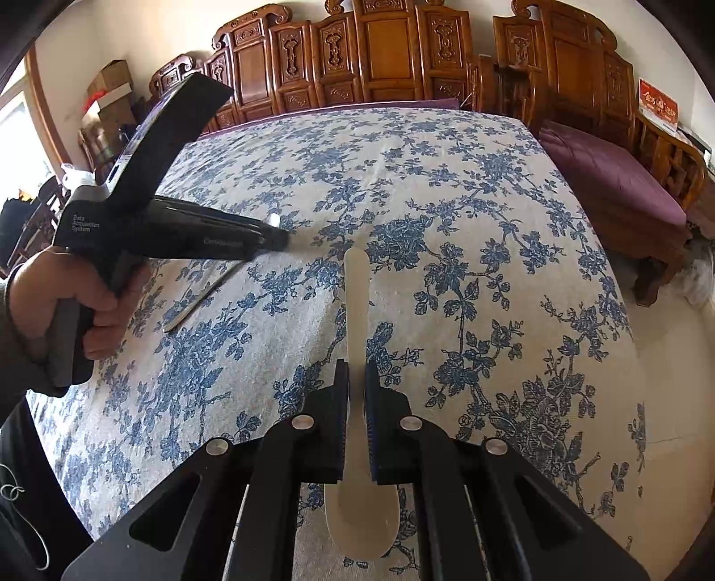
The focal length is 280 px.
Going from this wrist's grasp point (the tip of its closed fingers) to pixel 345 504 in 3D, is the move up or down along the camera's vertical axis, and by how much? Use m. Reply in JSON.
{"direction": "down", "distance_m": 0.047}

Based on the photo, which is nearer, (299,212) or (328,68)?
(299,212)

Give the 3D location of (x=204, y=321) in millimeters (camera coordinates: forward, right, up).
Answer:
(195, -120, -15)

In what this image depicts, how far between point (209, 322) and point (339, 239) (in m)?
0.126

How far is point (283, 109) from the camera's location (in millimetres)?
1093

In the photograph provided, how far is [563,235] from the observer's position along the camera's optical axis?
0.195 m

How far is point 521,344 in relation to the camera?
0.477 ft

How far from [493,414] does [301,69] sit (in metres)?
1.442

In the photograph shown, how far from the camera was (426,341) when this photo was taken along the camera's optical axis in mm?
159

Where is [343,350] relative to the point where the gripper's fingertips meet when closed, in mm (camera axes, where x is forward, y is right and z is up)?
(35, -8, 7)

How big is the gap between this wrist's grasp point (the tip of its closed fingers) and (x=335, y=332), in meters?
0.048

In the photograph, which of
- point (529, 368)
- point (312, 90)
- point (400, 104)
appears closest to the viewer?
point (529, 368)

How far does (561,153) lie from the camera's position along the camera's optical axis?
0.471 meters

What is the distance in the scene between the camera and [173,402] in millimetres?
154

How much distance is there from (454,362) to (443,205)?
15.5 cm

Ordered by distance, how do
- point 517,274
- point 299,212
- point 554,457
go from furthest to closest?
point 299,212 → point 517,274 → point 554,457

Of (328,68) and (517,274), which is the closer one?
(517,274)

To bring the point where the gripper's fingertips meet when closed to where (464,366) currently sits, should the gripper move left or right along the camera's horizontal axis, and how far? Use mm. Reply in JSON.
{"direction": "right", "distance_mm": 61}

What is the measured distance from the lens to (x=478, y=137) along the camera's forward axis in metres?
0.343

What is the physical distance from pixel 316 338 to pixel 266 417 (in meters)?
0.059

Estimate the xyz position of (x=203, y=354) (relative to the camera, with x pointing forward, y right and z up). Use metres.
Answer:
(0.176, -0.111, -0.038)

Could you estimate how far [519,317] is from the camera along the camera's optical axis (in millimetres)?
157

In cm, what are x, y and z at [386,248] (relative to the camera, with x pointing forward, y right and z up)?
(21.0, 2.4, 4.1)

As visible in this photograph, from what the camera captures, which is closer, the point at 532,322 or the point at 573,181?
the point at 532,322

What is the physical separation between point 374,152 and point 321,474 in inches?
14.48

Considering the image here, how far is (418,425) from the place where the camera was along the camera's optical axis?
7.8 cm

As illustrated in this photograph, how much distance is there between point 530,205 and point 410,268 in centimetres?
15.8
